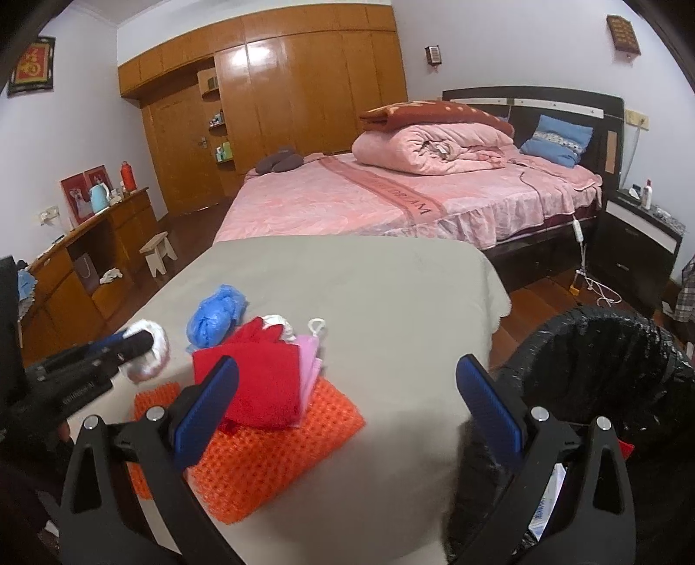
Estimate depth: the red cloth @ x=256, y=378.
0.195 m.
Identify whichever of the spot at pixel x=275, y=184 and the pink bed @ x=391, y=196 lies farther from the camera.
The spot at pixel x=275, y=184.
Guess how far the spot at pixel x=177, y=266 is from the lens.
1.843 m.
